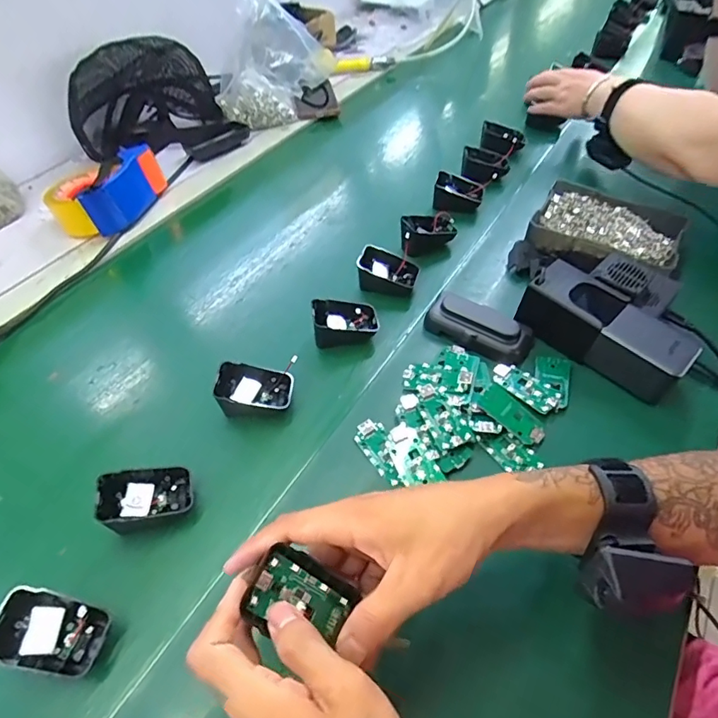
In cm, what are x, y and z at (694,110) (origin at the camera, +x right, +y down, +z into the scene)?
(40.7, -30.1, 59.5)

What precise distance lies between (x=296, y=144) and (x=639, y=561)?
2.750ft

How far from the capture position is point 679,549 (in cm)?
31.2

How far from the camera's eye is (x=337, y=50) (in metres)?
1.089

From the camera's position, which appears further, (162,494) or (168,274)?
(168,274)

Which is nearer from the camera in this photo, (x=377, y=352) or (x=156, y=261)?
(x=377, y=352)

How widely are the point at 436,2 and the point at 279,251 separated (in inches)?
37.23

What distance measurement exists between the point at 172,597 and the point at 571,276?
45.6 centimetres

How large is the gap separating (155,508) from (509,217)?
0.544 meters

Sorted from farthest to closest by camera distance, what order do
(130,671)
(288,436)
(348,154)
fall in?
(348,154)
(288,436)
(130,671)

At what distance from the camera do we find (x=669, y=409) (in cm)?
45.8

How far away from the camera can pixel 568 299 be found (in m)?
0.471

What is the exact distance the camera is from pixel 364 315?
53.2 centimetres

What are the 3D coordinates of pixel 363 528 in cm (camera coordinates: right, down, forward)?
(0.2, 9.5, 27.4)

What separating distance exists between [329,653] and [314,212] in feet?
1.892

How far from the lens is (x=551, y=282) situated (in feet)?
1.579

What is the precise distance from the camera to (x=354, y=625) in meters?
0.268

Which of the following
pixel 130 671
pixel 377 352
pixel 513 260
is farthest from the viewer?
pixel 513 260

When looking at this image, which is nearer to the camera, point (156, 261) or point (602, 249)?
point (602, 249)

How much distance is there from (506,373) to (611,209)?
291 mm

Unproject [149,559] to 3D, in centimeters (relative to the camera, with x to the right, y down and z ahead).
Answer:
(-16.6, 15.9, 39.0)

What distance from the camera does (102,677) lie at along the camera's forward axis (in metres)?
0.341

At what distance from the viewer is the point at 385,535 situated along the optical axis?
0.271m
